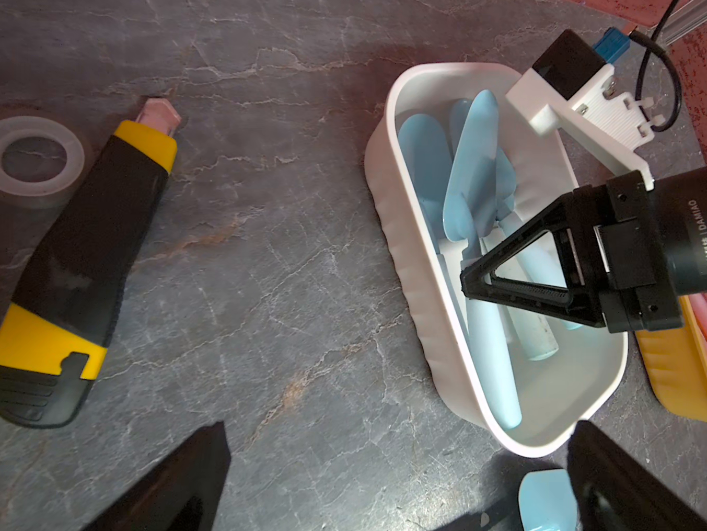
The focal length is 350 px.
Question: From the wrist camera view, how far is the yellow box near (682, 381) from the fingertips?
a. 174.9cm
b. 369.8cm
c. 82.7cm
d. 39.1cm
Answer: d.

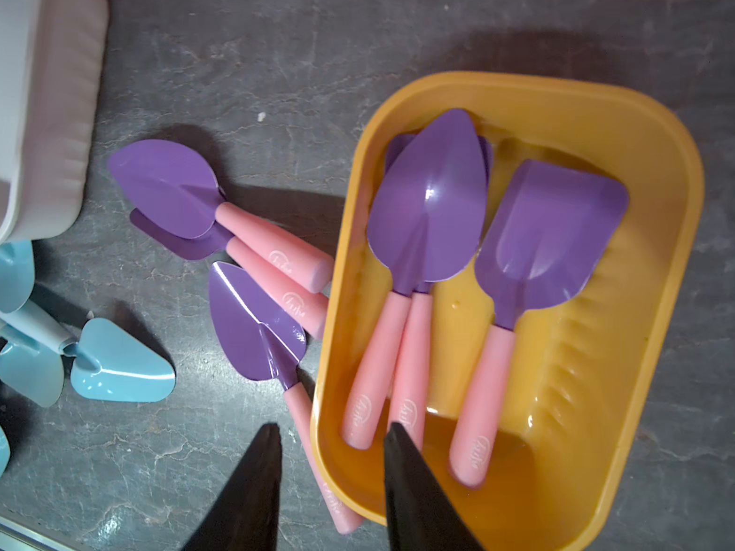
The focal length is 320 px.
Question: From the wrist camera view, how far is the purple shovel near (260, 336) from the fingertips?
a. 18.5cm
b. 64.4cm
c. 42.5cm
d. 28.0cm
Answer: a.

